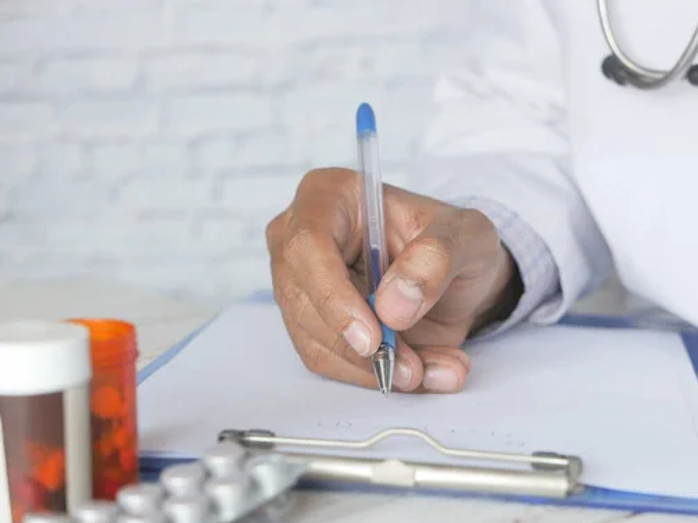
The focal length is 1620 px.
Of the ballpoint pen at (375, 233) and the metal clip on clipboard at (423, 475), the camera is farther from the ballpoint pen.
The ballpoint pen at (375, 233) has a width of 0.9cm.
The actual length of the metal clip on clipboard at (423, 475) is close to 13.3cm.
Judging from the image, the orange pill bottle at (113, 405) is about 6.4cm long.
